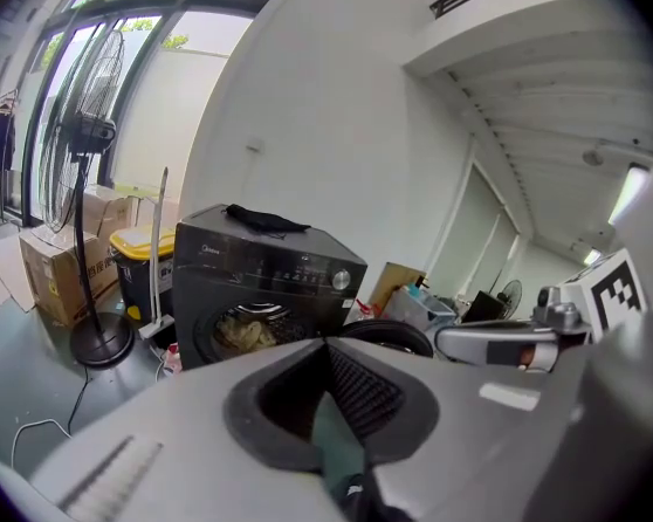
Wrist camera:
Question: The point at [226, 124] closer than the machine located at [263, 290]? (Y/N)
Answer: N

